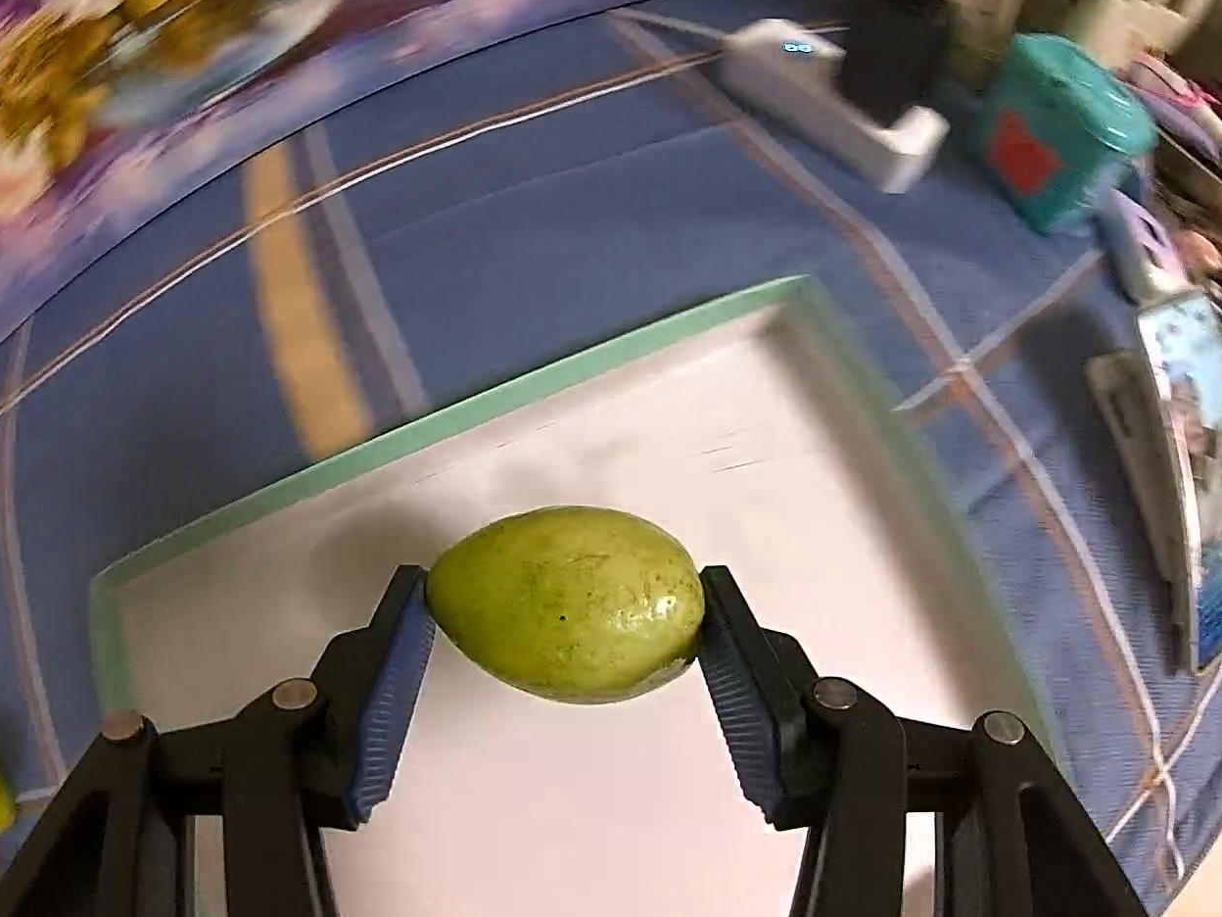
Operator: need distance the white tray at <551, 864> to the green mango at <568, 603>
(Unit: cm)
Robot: approx 11.7 cm
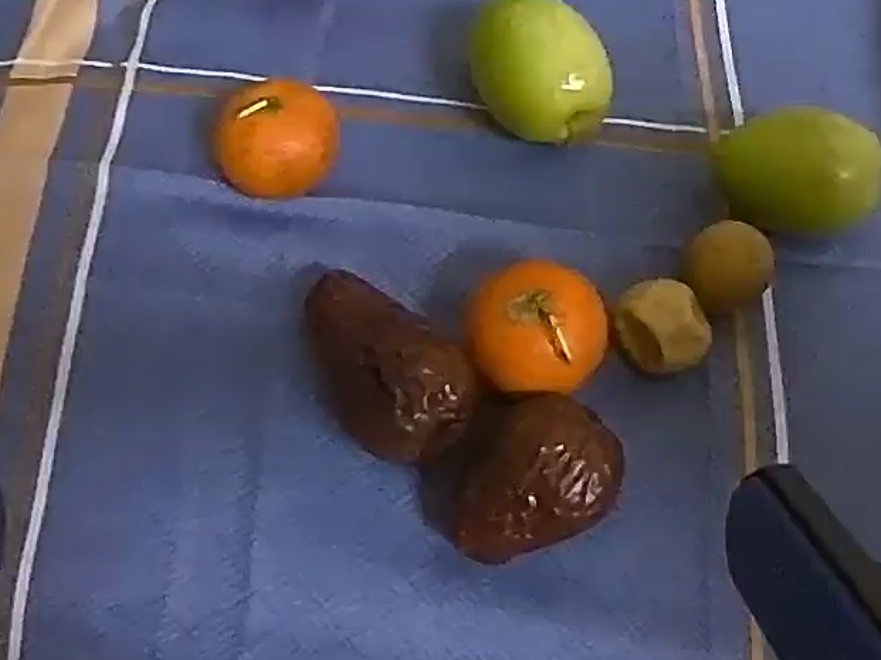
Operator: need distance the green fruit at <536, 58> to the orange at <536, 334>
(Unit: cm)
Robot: approx 8.0 cm
